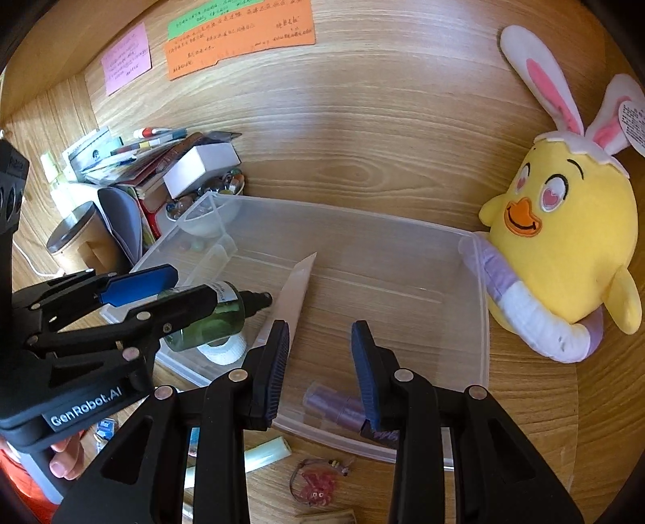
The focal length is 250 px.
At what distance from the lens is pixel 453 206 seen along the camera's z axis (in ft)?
0.827

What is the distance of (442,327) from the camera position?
193mm

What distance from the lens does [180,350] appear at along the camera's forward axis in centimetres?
13.1

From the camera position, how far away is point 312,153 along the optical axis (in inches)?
10.44

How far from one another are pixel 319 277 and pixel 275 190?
0.146m

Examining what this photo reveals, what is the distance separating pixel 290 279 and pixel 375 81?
0.694 ft

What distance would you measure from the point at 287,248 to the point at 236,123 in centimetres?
17.4

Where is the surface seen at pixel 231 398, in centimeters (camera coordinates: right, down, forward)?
(-2.6, 4.0, 6.5)

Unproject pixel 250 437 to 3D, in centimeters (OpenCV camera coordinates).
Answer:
(-4.9, 12.5, 14.8)

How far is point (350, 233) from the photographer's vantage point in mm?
207

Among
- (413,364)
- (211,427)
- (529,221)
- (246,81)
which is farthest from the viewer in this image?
(246,81)

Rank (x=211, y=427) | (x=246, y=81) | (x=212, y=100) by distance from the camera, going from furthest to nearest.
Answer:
1. (x=212, y=100)
2. (x=246, y=81)
3. (x=211, y=427)

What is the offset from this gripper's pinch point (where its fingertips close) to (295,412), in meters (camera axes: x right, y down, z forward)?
(-0.018, 0.070, 0.031)

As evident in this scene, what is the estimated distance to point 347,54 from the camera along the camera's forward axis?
0.170m

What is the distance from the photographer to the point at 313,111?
0.227 metres

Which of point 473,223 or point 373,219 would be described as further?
point 473,223

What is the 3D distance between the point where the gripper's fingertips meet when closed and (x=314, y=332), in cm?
7.8

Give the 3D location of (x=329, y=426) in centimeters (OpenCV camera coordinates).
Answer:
(0.8, 11.1, 14.9)

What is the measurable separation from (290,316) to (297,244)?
70 millimetres

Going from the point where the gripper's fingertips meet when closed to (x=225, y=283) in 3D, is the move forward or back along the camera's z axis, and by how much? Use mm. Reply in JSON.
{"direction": "forward", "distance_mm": 35}

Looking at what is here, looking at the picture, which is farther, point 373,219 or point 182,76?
point 182,76

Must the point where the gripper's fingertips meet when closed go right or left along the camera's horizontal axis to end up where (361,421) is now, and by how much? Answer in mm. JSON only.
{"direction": "right", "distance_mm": 26}

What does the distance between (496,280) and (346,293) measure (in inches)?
5.18

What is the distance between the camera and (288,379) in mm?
178

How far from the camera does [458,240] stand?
0.171 m

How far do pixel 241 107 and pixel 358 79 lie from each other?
141mm

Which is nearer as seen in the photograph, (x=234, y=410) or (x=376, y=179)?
(x=234, y=410)
